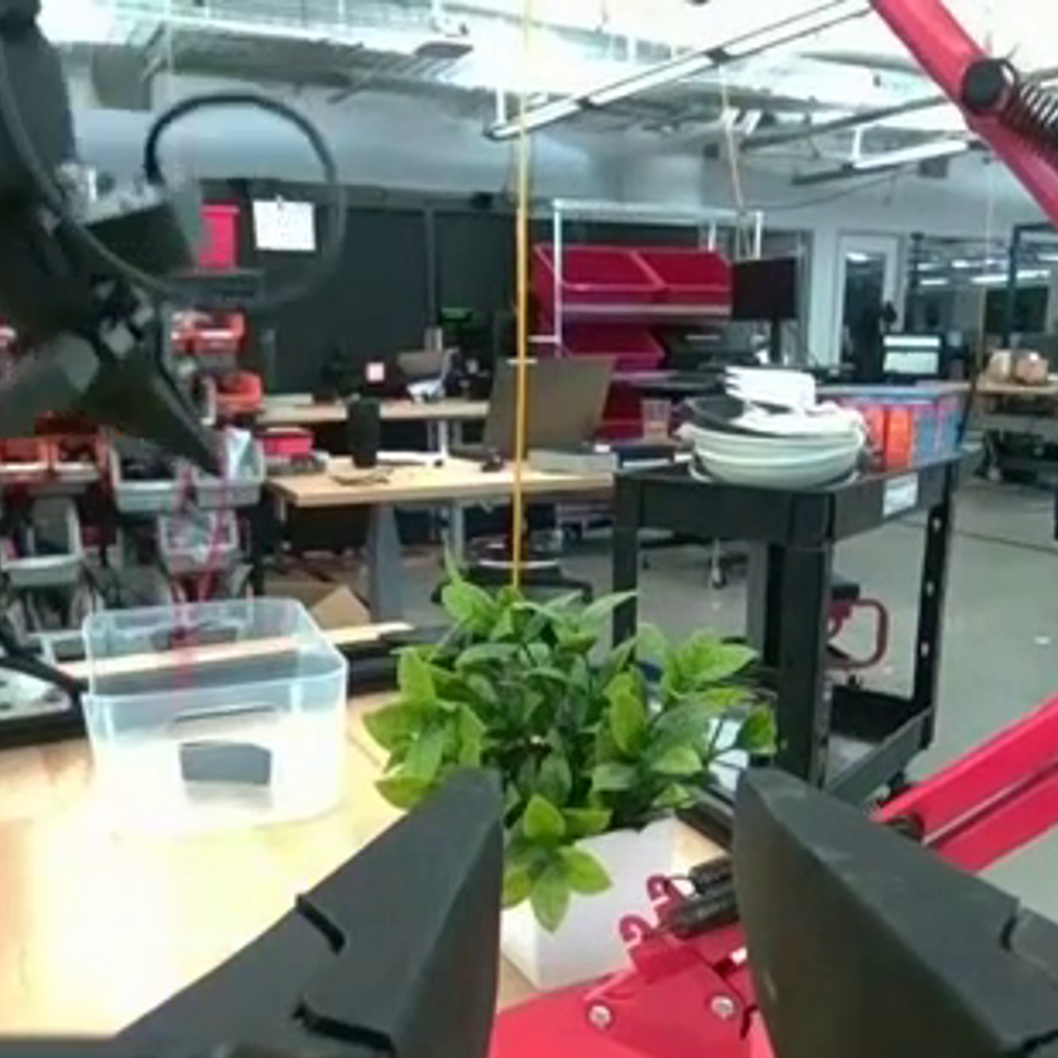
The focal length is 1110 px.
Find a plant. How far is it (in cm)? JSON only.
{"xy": [604, 734], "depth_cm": 39.4}
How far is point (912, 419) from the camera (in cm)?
217.6
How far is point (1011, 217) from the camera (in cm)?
511.9
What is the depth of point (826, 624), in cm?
193.9
